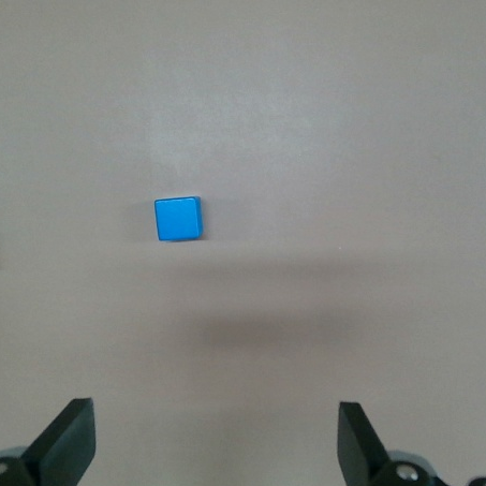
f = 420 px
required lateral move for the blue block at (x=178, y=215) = left
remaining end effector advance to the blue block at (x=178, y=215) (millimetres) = 345
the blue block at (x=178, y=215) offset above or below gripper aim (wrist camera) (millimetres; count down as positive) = -73
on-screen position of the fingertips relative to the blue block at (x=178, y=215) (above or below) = below
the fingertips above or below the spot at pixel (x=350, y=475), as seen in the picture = above
